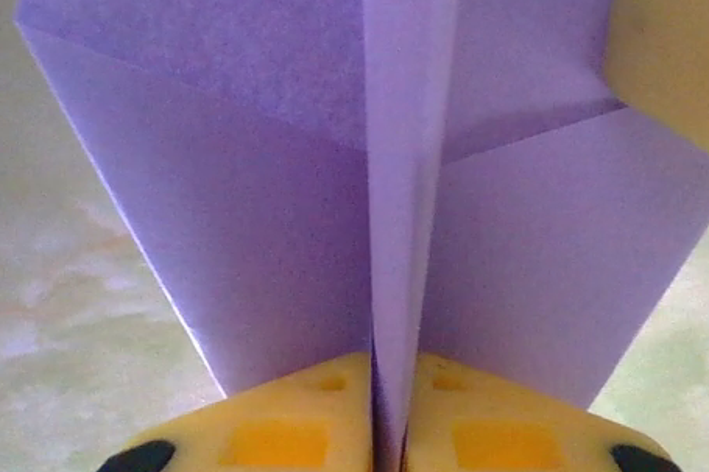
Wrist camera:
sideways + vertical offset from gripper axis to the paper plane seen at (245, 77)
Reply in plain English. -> Move the gripper 2.0 cm to the left and 4.1 cm up.
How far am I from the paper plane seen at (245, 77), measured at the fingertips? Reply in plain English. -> Distance from the fingertips to the paper plane seen at (245, 77): 4.6 cm.
